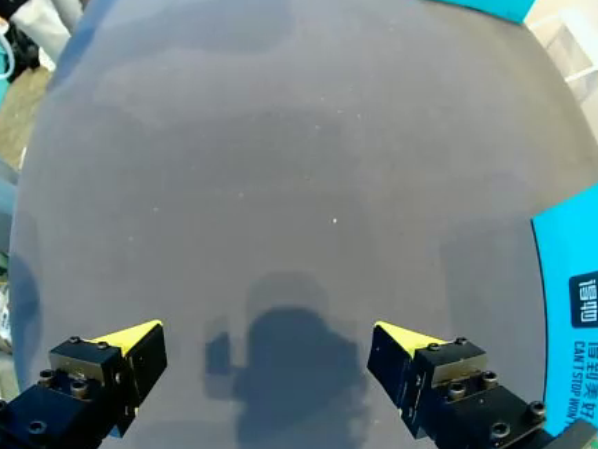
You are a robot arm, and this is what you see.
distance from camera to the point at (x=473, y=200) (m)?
approximately 0.266 m
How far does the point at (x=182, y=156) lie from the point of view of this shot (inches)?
approximately 10.5 in
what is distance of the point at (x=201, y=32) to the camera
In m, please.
approximately 0.319 m
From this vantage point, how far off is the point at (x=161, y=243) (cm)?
approximately 24.5 cm
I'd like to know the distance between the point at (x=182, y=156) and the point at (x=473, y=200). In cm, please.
approximately 30.3 cm
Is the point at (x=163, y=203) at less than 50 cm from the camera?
yes
